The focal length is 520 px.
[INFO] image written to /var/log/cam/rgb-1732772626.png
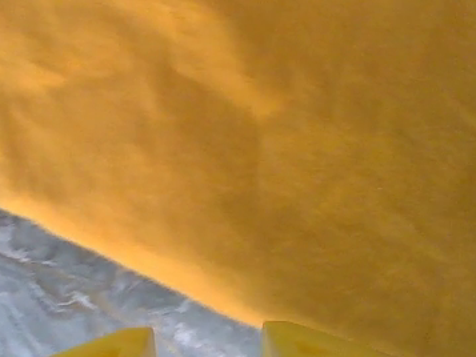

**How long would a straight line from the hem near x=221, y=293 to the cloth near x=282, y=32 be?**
6.0 centimetres

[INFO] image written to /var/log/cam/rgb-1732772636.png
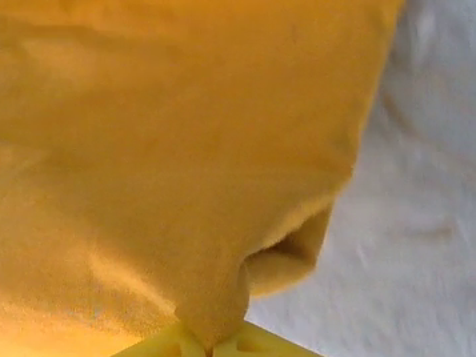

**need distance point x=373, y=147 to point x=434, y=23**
4.6 centimetres

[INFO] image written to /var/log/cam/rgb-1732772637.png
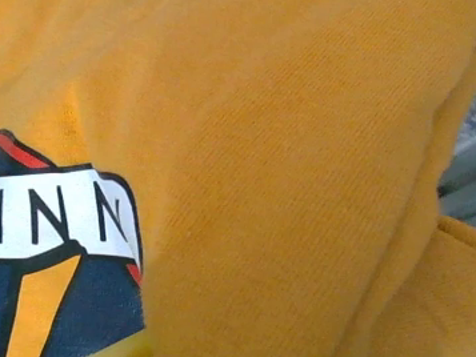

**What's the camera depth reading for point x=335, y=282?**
6.9 centimetres

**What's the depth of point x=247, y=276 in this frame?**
7.0 centimetres

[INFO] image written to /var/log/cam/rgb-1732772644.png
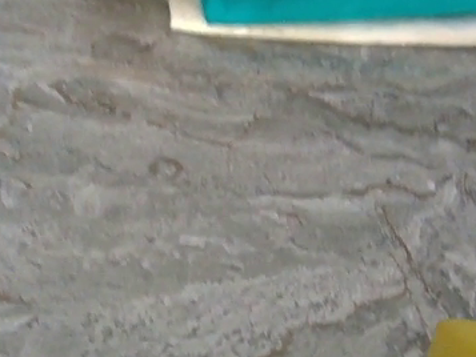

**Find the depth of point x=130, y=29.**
26.8 centimetres

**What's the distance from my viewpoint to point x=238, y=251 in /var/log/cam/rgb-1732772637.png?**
7.2 centimetres

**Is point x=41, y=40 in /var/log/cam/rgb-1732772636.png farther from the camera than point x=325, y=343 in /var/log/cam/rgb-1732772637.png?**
Yes

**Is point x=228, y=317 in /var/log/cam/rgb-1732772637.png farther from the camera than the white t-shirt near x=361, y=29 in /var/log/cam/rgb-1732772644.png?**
No

